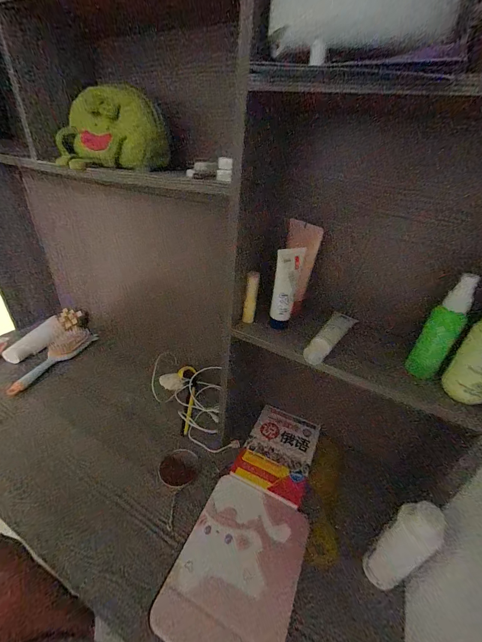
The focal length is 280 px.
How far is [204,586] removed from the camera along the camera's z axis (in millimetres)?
353

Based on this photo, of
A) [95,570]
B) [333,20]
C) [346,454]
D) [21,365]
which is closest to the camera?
[333,20]

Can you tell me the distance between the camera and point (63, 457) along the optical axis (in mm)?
504

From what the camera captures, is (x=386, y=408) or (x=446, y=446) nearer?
(x=446, y=446)

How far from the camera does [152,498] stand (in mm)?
444

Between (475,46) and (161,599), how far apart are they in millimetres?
626

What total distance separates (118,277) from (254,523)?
28.65 inches

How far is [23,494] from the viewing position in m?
0.451

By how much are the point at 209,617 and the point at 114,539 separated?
162 mm

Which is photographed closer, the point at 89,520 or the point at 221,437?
the point at 89,520

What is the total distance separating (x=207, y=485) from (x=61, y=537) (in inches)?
8.36

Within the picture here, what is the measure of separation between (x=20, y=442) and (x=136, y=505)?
0.895ft

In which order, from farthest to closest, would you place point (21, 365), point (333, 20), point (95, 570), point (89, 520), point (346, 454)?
point (21, 365) > point (346, 454) > point (89, 520) > point (95, 570) > point (333, 20)

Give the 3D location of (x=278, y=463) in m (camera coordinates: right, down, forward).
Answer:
(0.065, 0.249, 0.487)

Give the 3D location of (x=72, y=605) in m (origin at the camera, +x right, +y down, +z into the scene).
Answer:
(-0.203, 0.342, 0.336)

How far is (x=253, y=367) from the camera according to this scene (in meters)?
0.657

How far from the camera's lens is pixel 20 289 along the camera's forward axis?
30.67 inches

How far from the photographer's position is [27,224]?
71.5 cm

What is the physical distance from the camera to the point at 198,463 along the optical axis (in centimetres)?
49.2

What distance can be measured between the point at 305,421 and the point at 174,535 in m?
0.300

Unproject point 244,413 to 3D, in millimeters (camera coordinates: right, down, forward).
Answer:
(8, 191, 576)

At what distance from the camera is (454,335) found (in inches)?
11.79

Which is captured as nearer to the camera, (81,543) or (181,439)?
(81,543)
